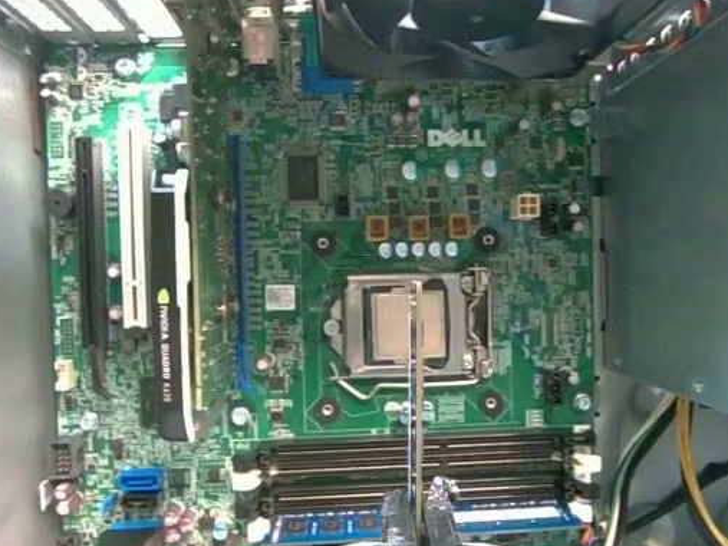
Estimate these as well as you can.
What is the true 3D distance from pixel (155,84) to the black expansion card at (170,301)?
approximately 11.9 cm
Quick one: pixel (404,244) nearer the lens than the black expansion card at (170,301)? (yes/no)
no
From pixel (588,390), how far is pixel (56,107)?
approximately 27.1 cm
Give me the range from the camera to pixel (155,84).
approximately 25.5 cm
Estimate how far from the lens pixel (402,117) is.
approximately 25.4 cm
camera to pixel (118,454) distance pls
approximately 25.1 cm
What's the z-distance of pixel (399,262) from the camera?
approximately 25.7 cm
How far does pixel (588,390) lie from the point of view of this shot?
approximately 26.2 cm
